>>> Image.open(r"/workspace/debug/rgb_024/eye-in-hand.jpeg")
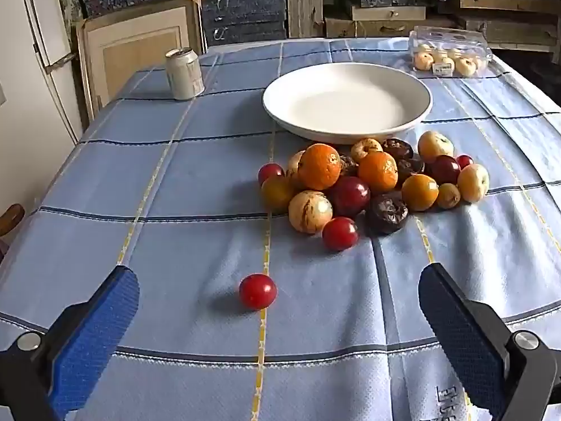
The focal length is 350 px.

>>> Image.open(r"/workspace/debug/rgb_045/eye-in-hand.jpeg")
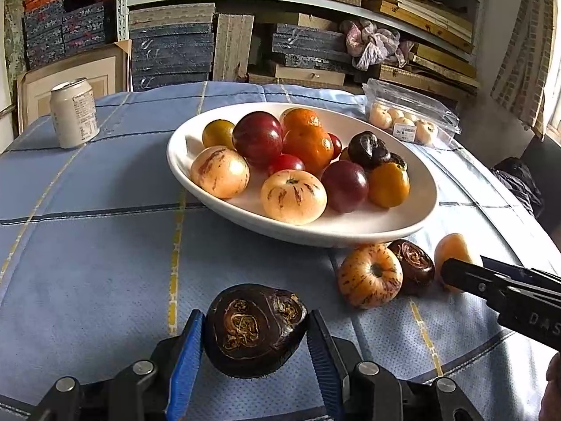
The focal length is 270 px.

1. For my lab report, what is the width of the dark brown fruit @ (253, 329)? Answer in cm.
4.2 cm.
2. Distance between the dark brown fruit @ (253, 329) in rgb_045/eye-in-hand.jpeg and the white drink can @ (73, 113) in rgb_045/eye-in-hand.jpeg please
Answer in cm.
34.1 cm.
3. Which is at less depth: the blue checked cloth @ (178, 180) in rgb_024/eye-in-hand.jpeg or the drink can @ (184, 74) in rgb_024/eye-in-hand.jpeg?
The blue checked cloth.
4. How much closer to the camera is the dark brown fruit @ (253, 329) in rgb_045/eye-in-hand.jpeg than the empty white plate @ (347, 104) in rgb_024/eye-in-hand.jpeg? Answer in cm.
43.5 cm.
